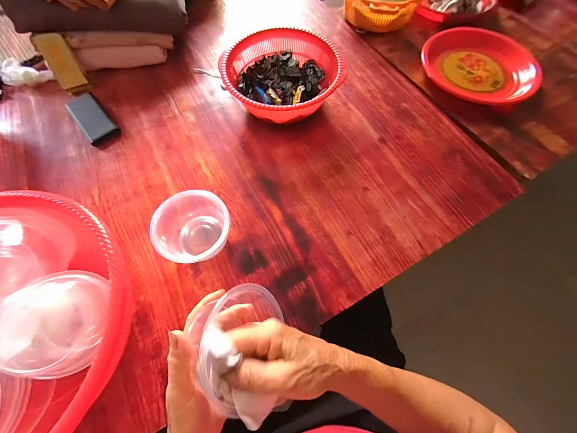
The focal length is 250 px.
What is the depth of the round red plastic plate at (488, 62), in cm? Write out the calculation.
Edges: (421, 49), (541, 84)
True span ≈ 29.8 cm
Span in the image = √((541 − 421)² + (84 − 49)²) = 125 px
Depth = focal length × true span / span in the image = 250 × 29.8 / 125 = 59.6 cm
